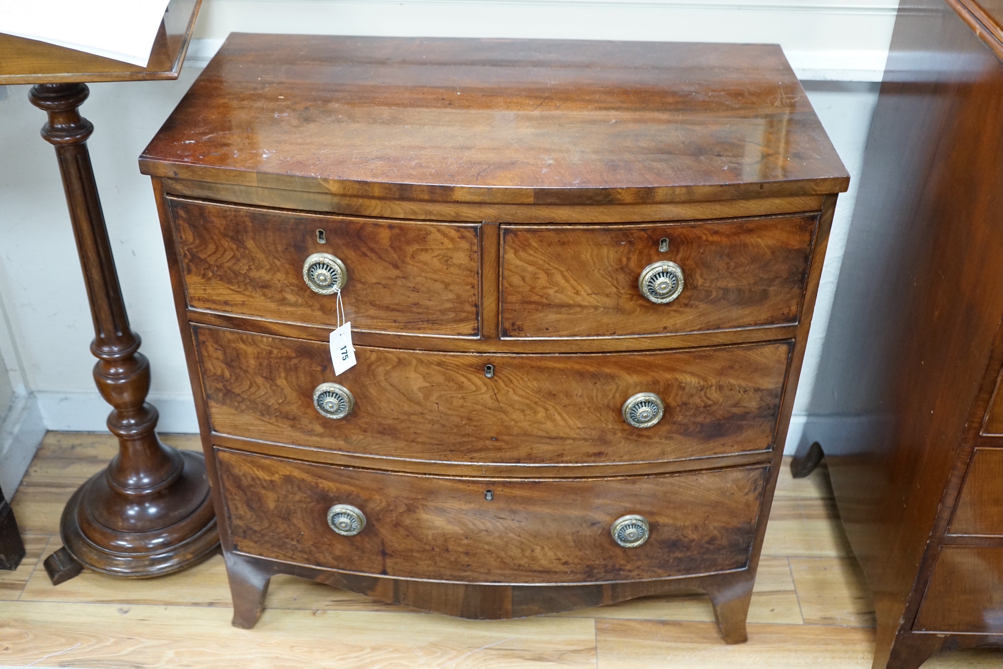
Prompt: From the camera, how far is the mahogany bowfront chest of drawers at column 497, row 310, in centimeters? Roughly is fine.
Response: 195 centimeters.

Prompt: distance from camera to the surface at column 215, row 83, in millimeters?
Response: Roughly 2079 millimeters.

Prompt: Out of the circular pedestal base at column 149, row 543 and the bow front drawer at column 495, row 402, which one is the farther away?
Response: The circular pedestal base lies farther out.

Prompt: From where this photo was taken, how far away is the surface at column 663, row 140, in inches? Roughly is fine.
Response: Maybe 77 inches.

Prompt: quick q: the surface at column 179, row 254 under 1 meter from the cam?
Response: Nope

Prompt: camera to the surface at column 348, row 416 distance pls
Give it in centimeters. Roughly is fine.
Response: Somewhere near 207 centimeters.

